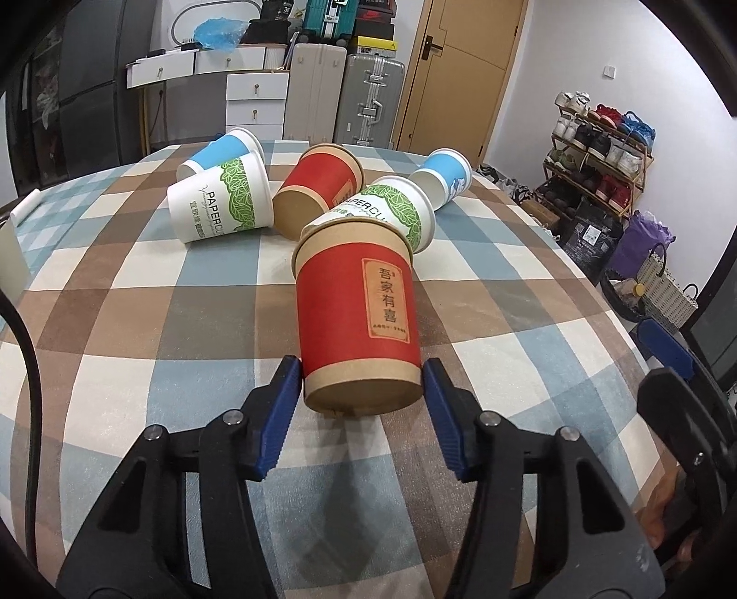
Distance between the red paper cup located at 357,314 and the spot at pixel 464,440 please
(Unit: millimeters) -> Close to 63 millimeters.
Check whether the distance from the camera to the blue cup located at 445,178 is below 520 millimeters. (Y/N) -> Y
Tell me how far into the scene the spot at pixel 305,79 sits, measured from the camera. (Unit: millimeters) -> Roughly 1435 millimeters from the viewpoint.
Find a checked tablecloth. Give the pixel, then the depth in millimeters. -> 138,323, 159 millimeters
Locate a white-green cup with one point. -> 217,203
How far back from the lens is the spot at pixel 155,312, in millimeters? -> It's 169 millimeters away.
